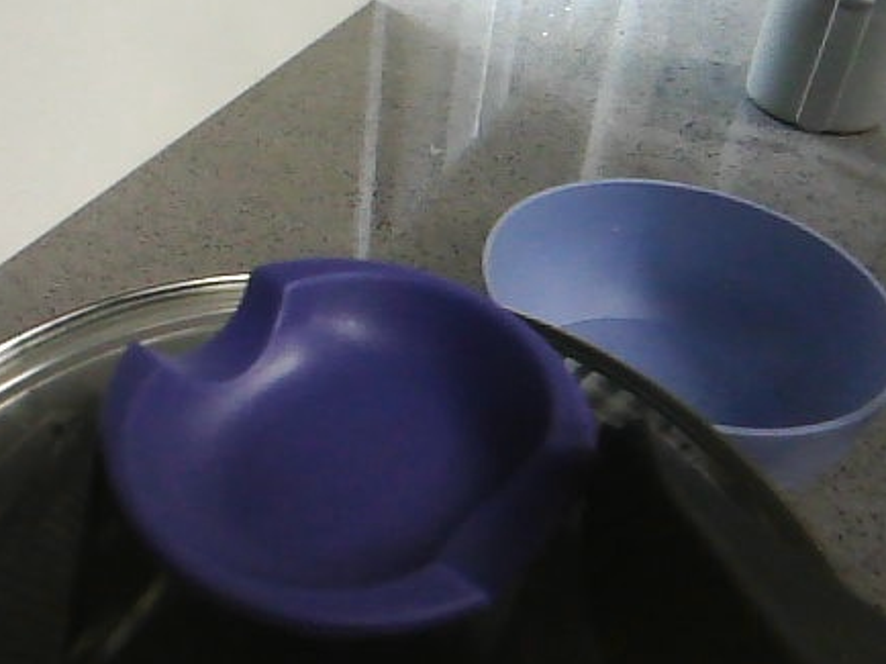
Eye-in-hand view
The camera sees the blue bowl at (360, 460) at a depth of 118mm.
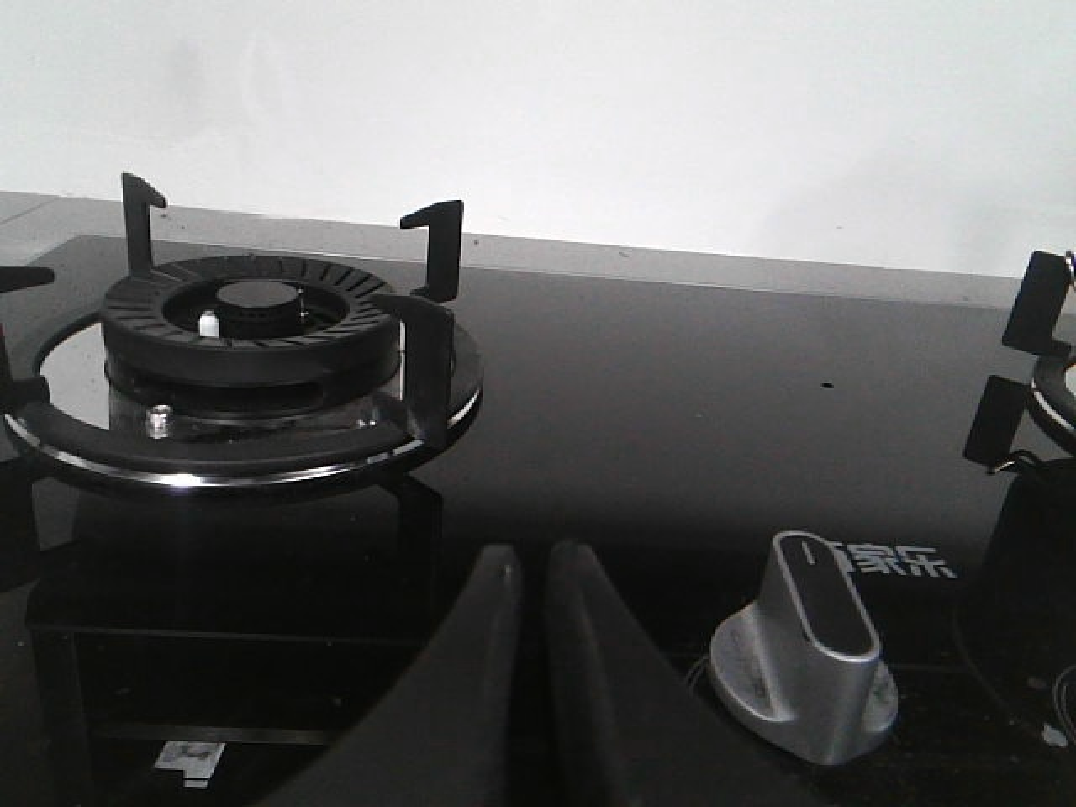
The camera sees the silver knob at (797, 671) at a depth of 180mm.
